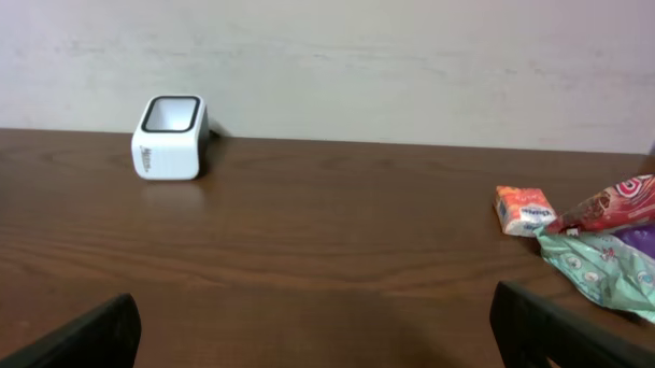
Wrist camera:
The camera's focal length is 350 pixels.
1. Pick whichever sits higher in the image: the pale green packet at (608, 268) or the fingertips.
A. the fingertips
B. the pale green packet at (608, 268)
B
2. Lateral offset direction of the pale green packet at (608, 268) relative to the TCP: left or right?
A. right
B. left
A
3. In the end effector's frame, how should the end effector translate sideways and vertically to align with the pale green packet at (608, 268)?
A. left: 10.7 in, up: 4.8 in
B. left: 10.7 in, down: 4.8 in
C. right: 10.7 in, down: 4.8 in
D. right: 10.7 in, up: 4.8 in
C
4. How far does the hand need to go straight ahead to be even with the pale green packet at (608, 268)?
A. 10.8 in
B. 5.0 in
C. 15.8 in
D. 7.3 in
D
